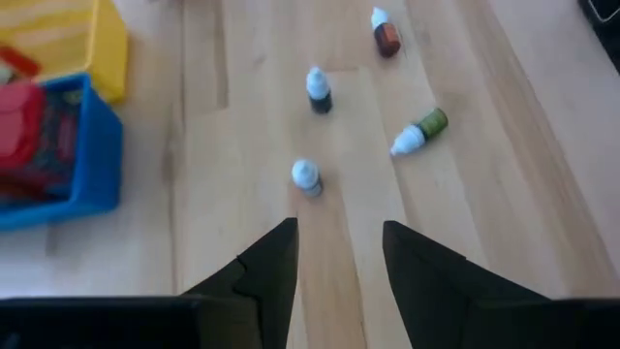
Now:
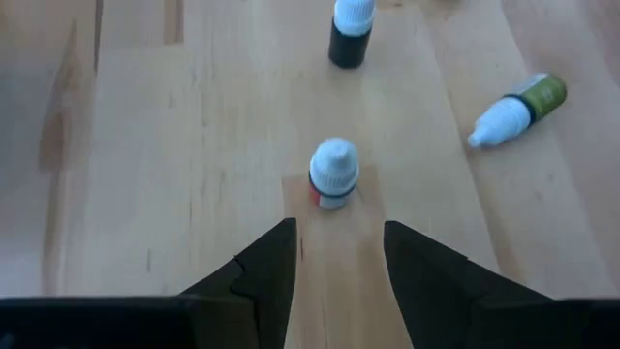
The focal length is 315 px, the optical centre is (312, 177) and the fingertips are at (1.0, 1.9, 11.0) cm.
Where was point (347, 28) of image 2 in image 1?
[315, 96]
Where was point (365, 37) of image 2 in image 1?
[326, 98]
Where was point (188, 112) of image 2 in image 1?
[234, 149]
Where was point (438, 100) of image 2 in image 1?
[377, 129]
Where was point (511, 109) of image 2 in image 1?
[412, 132]
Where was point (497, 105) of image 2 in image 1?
[405, 130]
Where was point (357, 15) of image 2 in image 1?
[319, 90]
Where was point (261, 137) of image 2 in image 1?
[273, 160]
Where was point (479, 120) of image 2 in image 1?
[394, 141]
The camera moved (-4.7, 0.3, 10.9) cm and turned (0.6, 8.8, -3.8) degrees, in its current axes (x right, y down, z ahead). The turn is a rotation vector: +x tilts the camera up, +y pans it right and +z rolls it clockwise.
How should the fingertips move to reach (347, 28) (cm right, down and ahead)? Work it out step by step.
Same point in image 1: (315, 96)
Lens distortion: small
Without the rotation = (315, 96) rotated by (-0.6, -8.8, 3.8) degrees = (272, 98)
Parallax in x = 272 - 347 = -75 px
Pixels from centre = 272 - 312 = -40 px
Depth = (focal length * move right - pixels from centre * move ahead) / parallax = (315 * (-4.7) - (-40) * 10.9) / (-75) = (-1480.5 - (-436)) / (-75) = -1044.5 / (-75) = 13.9 cm
Right of the camera = (x - centre x) * depth / focal length = (347 - 312) * 13.9 / 315 = 1.5 cm
Down from the camera = (y - centre y) * depth / focal length = (28 - 177) * 13.9 / 315 = -6.6 cm
From the fingertips = (right, down, depth) - fingertips = (1.5, -6.6, 13.9) - (1.0, 1.9, 11.0) = (0.5, -8.5, 2.9) cm
If I closed now, would that point be between the fingertips? no
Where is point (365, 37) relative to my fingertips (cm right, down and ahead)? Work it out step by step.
Same point in image 1: (326, 98)
Lens distortion: small
Without the rotation = (326, 98) rotated by (-0.6, -8.8, 3.8) degrees = (283, 101)
Parallax in x = 283 - 365 = -82 px
Pixels from centre = 283 - 312 = -29 px
Depth = (focal length * move right - pixels from centre * move ahead) / parallax = (315 * (-4.7) - (-29) * 10.9) / (-82) = (-1480.5 - (-316.1)) / (-82) = -1164.4 / (-82) = 14.2 cm
Right of the camera = (x - centre x) * depth / focal length = (365 - 312) * 14.2 / 315 = 2.4 cm
Down from the camera = (y - centre y) * depth / focal length = (37 - 177) * 14.2 / 315 = -6.3 cm
From the fingertips = (right, down, depth) - fingertips = (2.4, -6.3, 14.2) - (1.0, 1.9, 11.0) = (1.4, -8.2, 3.2) cm
If I closed now, would that point be between the fingertips? no
